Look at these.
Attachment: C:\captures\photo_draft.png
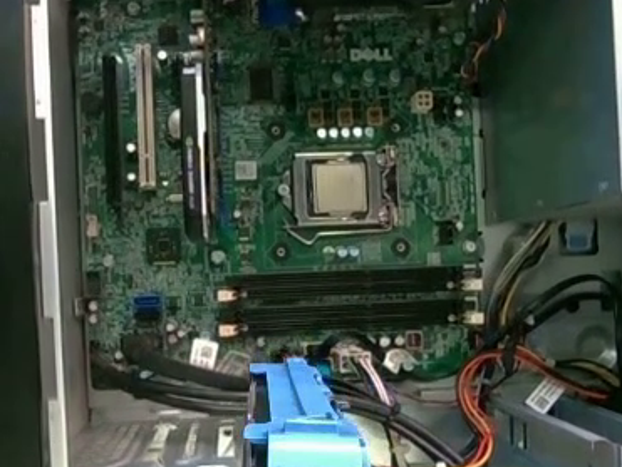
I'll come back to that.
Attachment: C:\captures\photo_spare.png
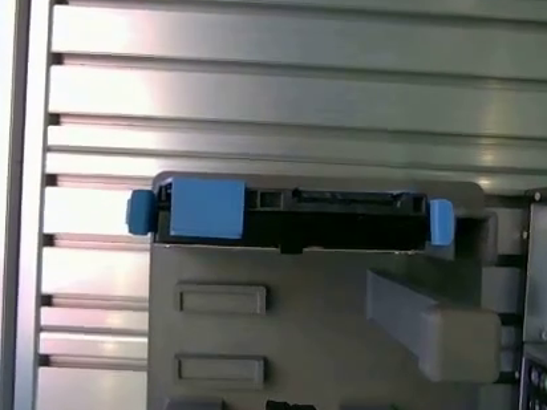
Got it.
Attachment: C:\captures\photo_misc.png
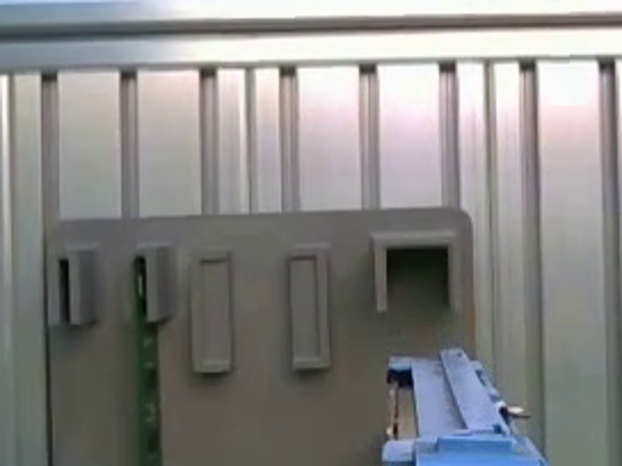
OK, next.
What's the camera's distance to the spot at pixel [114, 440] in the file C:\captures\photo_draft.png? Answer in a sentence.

The camera's distance to the spot at pixel [114, 440] in the file C:\captures\photo_draft.png comes out to 0.334 m.

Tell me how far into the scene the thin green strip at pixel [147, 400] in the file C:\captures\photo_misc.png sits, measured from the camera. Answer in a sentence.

The estimated depth of the thin green strip at pixel [147, 400] in the file C:\captures\photo_misc.png from the camera is 0.440 m.

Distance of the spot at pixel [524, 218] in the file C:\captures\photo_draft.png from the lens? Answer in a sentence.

Measured from the camera, the spot at pixel [524, 218] in the file C:\captures\photo_draft.png is 0.385 m away.

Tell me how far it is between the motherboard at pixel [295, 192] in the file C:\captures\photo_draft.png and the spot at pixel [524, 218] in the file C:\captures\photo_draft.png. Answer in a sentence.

The spot at pixel [524, 218] in the file C:\captures\photo_draft.png lies at a distance from the motherboard at pixel [295, 192] in the file C:\captures\photo_draft.png of about 0.132 m.

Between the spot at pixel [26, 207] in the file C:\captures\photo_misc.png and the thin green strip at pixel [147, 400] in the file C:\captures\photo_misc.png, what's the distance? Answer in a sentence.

Going straight from the spot at pixel [26, 207] in the file C:\captures\photo_misc.png to the thin green strip at pixel [147, 400] in the file C:\captures\photo_misc.png covers 0.114 m.

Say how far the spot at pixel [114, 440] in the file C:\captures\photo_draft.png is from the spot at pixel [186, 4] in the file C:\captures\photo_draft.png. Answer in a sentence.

The spot at pixel [186, 4] in the file C:\captures\photo_draft.png lies at a distance from the spot at pixel [114, 440] in the file C:\captures\photo_draft.png of about 0.262 m.

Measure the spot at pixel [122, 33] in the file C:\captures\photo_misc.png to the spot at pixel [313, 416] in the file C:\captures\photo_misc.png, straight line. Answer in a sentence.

Between the spot at pixel [122, 33] in the file C:\captures\photo_misc.png and the spot at pixel [313, 416] in the file C:\captures\photo_misc.png, the distance is 0.212 m.

